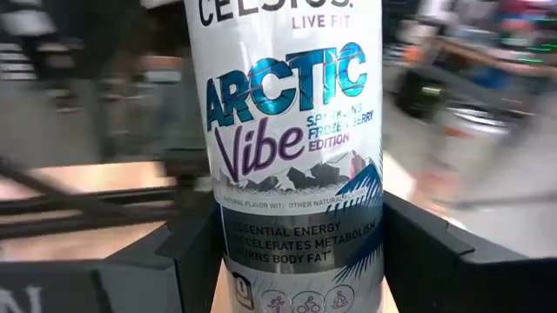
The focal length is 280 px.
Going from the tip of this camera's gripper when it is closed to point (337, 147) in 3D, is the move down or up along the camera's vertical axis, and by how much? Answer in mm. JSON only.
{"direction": "up", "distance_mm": 20}

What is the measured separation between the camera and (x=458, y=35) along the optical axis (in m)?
3.140

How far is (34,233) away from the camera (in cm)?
45.2

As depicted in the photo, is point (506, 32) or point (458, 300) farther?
point (506, 32)

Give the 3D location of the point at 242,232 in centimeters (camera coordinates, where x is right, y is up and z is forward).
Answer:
(-1.0, -2.2, 7.8)

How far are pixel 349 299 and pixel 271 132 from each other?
52mm

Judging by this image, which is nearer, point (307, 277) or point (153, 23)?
point (307, 277)

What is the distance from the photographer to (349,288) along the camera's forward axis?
0.258ft

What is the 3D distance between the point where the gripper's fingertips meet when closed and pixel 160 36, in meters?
0.144

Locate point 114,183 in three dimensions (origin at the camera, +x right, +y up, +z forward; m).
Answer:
(-0.335, -0.059, 0.580)

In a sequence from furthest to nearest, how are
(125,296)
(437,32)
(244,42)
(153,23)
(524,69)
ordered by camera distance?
(437,32) > (524,69) > (153,23) > (244,42) > (125,296)

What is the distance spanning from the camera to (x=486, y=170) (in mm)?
2488

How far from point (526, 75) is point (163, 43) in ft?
11.295

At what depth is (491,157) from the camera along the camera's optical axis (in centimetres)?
270.1

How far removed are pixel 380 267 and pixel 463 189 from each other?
2.587 m

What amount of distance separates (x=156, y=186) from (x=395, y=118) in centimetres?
305.8

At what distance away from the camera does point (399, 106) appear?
3.390 meters

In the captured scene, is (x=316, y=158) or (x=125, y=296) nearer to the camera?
(x=125, y=296)

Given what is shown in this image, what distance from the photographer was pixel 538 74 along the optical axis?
8.262 ft

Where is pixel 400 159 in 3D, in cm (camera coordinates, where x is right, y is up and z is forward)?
(106.8, -4.2, 243.8)

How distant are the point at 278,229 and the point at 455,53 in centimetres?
380.9

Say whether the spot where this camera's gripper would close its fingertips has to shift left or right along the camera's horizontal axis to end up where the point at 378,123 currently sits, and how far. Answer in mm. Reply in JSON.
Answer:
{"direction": "right", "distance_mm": 18}

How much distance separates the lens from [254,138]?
0.071 metres

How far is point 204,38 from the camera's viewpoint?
0.072 metres

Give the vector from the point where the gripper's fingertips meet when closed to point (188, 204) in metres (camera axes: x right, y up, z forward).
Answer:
(-0.169, -0.071, 0.396)

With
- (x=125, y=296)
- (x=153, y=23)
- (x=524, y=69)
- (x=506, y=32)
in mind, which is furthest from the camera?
(x=506, y=32)
